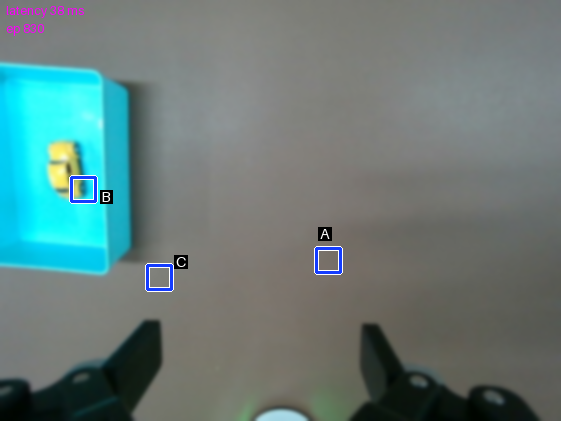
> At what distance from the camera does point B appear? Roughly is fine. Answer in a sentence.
I'd estimate 0.63 metres.
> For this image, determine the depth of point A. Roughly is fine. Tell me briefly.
Around 0.65 metres.
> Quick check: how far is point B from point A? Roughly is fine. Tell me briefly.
Roughly 0.48 metres.
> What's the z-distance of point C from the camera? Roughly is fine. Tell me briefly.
Depth: 0.67 metres.
